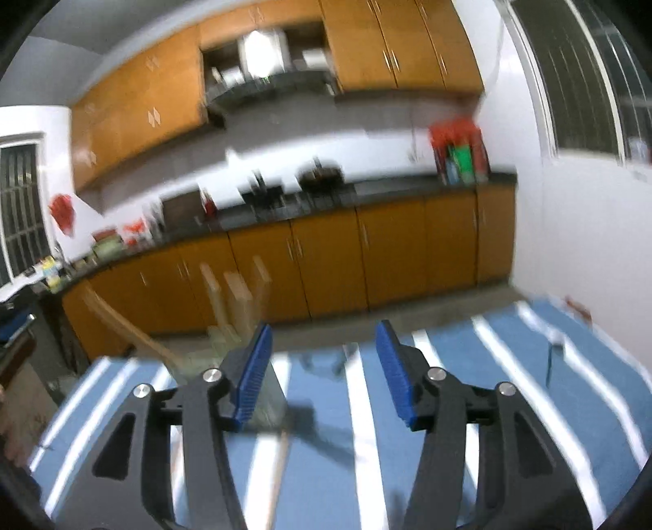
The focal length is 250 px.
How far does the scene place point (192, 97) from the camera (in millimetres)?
1258

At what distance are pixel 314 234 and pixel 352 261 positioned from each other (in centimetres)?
27.6

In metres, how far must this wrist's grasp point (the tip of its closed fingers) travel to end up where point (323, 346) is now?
1.373

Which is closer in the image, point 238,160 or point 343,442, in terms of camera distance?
point 343,442

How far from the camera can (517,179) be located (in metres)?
1.285

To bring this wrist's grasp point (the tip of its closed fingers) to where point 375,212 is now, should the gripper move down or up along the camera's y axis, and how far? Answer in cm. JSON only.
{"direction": "up", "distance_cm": 33.9}

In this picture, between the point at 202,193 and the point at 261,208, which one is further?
the point at 202,193

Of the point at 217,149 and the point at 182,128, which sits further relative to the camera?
the point at 217,149

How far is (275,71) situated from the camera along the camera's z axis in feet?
3.852

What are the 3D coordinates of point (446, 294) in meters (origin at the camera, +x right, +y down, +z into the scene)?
(0.864, 0.204, 1.632)

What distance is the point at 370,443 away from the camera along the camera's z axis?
10.20 inches

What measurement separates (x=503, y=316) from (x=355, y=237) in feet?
3.492

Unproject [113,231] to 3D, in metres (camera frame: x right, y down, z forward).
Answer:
(-2.023, -0.327, 1.753)

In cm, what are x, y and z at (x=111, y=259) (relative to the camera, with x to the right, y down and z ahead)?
(-167.5, -4.6, 143.1)

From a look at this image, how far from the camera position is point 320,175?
147.3 cm

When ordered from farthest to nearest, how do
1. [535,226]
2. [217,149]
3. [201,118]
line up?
[217,149]
[201,118]
[535,226]

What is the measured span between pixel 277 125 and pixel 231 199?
0.694 m

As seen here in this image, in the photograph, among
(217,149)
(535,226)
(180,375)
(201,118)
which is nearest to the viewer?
(180,375)

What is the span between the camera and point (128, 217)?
188.6 centimetres

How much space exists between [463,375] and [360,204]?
1162 mm

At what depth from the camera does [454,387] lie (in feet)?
0.230

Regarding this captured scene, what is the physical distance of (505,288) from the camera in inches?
61.00

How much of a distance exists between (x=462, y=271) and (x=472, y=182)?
610 mm

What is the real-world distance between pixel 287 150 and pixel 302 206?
658 mm

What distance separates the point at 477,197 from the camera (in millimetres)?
1348

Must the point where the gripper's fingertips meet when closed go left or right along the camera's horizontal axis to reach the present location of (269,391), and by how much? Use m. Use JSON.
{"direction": "left", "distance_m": 0.070}

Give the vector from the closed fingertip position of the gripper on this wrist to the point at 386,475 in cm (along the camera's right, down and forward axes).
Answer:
(7.0, 20.7, 7.9)
